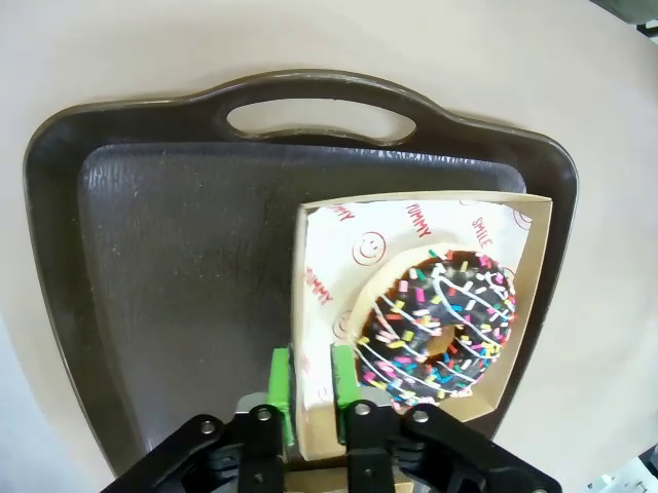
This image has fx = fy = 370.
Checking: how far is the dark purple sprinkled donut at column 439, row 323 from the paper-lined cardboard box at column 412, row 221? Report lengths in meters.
0.049 meters
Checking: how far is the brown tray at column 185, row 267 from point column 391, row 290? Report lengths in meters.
0.107 meters
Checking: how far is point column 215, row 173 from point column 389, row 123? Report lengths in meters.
0.089 meters
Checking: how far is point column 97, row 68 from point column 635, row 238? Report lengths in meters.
0.392 meters
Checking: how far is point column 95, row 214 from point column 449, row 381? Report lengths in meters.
0.205 meters
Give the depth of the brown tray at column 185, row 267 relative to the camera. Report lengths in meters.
0.188 meters
